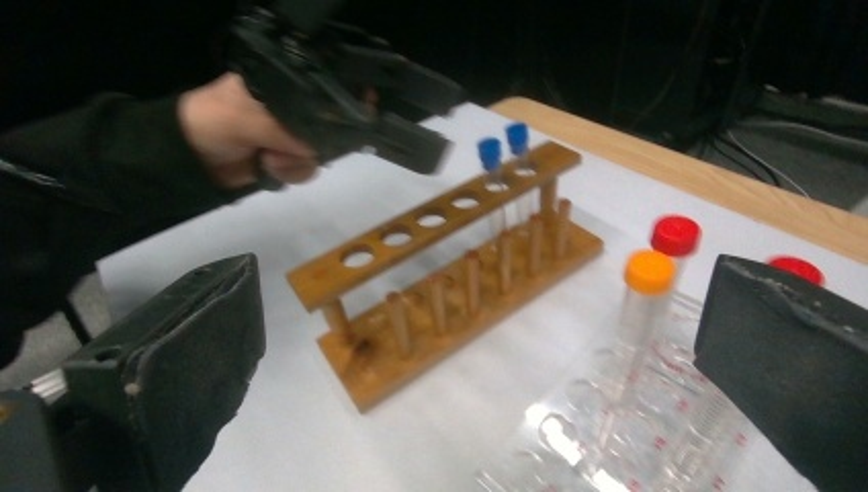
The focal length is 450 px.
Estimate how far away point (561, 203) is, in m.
0.33
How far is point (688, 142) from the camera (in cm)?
155.6
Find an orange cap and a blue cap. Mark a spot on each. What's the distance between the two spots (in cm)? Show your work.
Orange cap: pixel (649, 271), depth ≈ 20.3 cm
Blue cap: pixel (490, 144), depth ≈ 30.7 cm
Offset across the image ≈ 10.1 cm
Depth offset = 30.7 − 20.3 = 10.4 cm
Straight-line distance = √(offset across the image² + depth offset²) = √(10.1² + 10.4²) = 14.5 cm
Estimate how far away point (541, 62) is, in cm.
156.8
